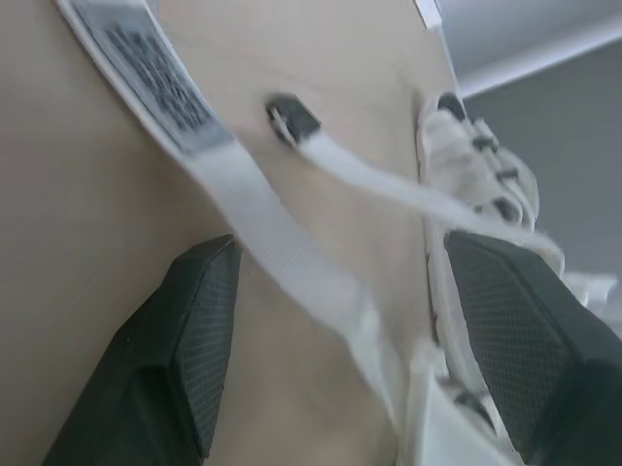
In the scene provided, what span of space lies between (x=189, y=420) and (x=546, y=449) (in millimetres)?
60

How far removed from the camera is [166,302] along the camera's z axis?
6.6 cm

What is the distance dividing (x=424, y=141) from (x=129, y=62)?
0.901 feet

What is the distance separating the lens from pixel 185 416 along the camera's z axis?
0.063 m

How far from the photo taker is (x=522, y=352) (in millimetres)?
67

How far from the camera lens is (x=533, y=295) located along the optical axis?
0.216 feet

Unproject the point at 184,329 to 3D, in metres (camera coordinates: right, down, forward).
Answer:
(-0.021, 0.016, 0.063)

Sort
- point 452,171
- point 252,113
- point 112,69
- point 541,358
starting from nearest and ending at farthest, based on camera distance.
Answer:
point 541,358 < point 112,69 < point 252,113 < point 452,171

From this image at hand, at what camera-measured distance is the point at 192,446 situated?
64 mm

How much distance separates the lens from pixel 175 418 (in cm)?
6.2

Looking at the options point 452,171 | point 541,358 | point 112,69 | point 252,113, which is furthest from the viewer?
point 452,171

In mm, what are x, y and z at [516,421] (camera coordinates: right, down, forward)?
(38, 35, 69)

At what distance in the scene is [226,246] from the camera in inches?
3.30

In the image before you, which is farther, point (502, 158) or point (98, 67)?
point (502, 158)

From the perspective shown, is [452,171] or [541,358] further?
[452,171]

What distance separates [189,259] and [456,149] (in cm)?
27.7

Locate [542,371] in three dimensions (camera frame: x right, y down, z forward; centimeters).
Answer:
(3.8, 2.3, 6.2)

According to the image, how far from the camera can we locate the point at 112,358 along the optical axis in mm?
59

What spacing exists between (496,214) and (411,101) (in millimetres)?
130

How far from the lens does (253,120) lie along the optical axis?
129 mm

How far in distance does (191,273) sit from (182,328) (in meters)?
0.012
